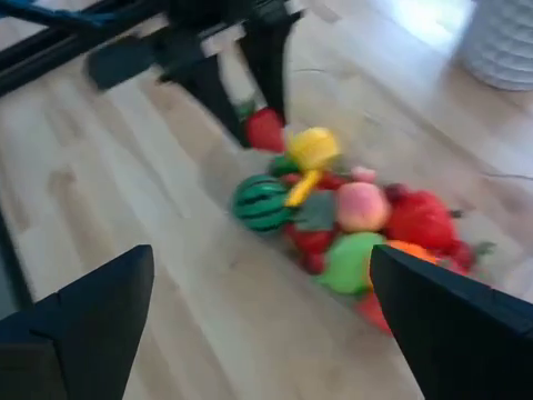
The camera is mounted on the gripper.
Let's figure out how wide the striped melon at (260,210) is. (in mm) About 59 mm
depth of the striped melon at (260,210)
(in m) About 0.351 m
